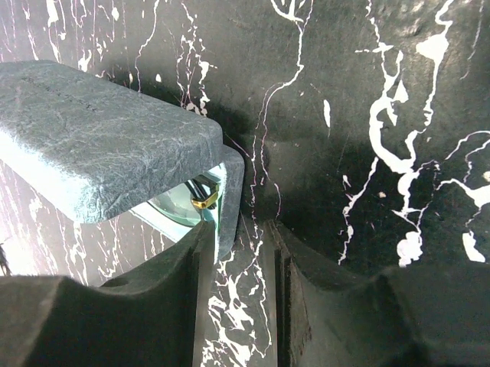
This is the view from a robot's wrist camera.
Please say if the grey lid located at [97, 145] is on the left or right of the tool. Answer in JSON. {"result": "left"}
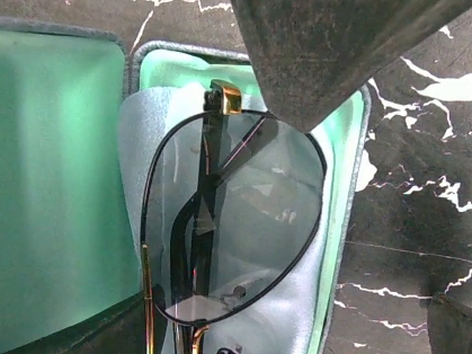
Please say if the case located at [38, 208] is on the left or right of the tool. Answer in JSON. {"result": "left"}
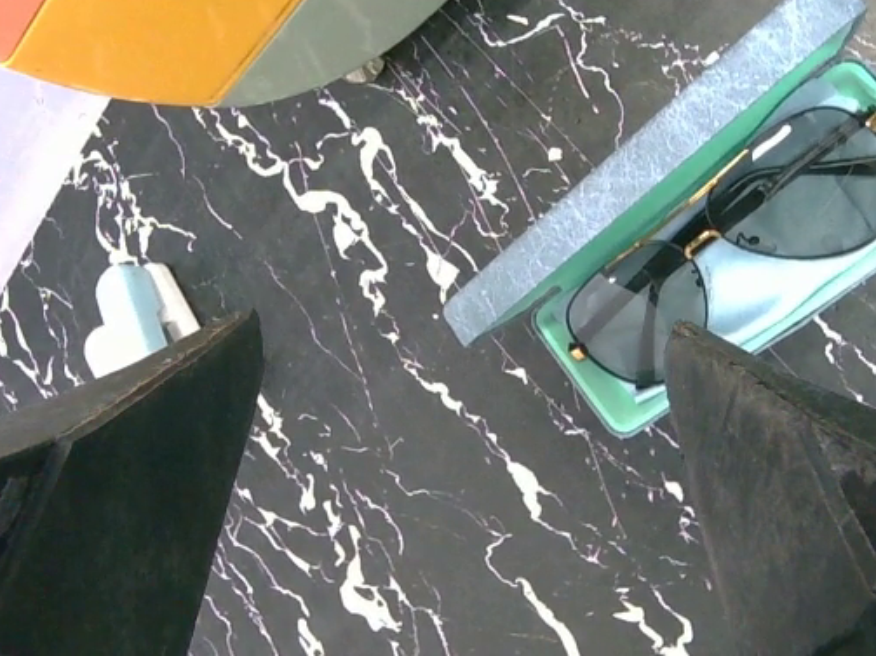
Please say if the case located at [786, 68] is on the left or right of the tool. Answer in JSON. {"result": "right"}
